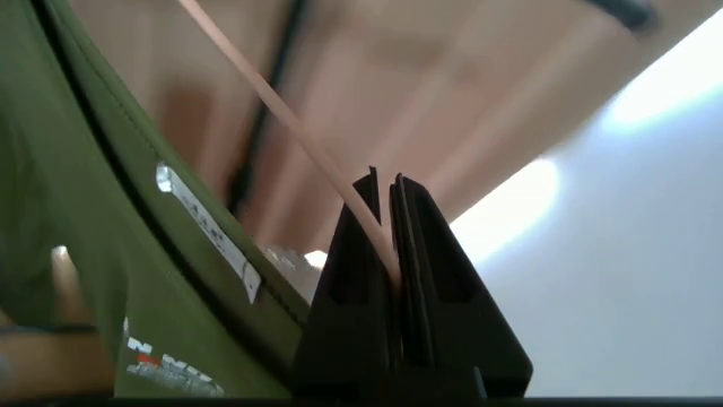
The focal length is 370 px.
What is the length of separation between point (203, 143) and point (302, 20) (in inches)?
12.48

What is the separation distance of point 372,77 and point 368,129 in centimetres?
14.6

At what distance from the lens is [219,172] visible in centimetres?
78.4

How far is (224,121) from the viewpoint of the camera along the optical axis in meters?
0.676

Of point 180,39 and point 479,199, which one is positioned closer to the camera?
point 180,39

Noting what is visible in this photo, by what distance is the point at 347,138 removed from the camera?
800 mm

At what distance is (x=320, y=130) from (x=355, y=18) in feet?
0.842

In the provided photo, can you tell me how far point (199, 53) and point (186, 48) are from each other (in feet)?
0.064

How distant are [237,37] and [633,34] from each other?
2.261ft

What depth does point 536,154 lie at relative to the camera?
0.856 metres

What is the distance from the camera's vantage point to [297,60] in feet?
1.947

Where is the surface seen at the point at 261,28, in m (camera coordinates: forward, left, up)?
(0.528, 0.142, 0.256)

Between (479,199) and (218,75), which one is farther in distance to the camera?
(479,199)

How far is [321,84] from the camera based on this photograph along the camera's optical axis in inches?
25.64

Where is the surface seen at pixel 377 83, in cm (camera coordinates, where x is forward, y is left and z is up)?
(68.2, -3.6, 22.7)

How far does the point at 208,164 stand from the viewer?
76.2 cm

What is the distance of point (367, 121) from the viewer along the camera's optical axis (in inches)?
30.39

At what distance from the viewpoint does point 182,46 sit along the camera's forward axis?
20.93 inches

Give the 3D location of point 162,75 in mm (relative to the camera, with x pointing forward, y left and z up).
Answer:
(563, 306, 201)

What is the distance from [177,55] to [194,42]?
0.117 ft
